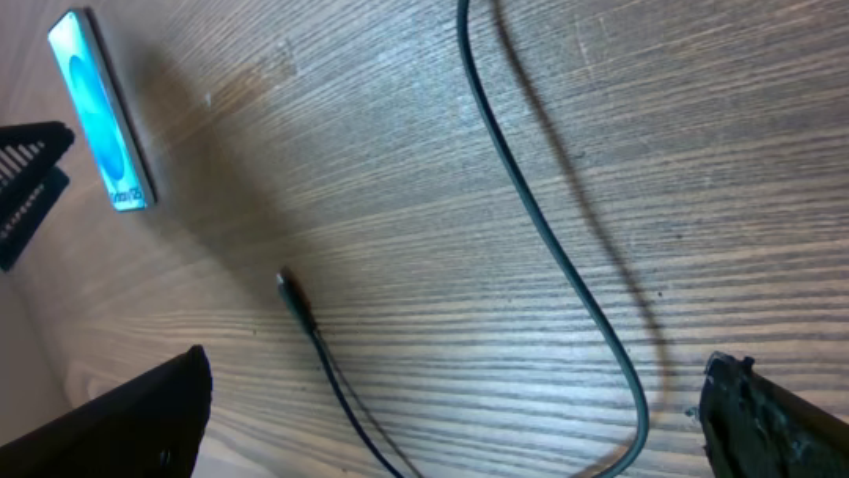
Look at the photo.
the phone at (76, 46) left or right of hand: Left.
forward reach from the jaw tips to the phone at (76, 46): 29.5 centimetres.
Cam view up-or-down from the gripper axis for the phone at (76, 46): Up.
